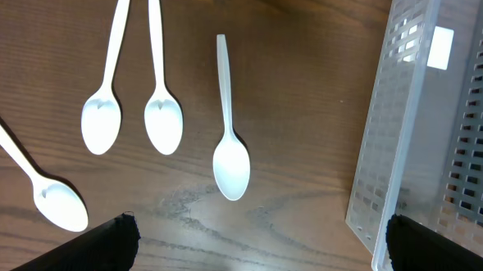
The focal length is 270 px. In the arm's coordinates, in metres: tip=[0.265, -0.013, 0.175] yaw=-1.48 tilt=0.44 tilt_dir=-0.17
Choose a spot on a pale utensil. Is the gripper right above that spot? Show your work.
Pale utensil: pixel (230, 163)
Where the gripper would land: (238, 161)
Offset right in the image: about -0.008 m
Offset up in the image: about -0.001 m
Image right, in the arm's axes = (cos(yaw), sin(yaw)) = (cos(-1.48), sin(-1.48)) = (0.091, -0.996)
Image up, in the arm's axes = (-sin(yaw), cos(yaw)) = (0.996, 0.091)
Move = offset right * image right + offset up * image up = -0.008 * (0.091, -0.996) + (-0.001) * (0.996, 0.091) = (-0.002, 0.008) m
Target = tip + move = (0.265, -0.013) + (-0.002, 0.008) = (0.263, -0.005) m
Distance to move = sqrt((-0.002)^2 + 0.008^2) = 0.008 m
Lined up (within 0.02 m)? 0.008 < 0.02, so yes
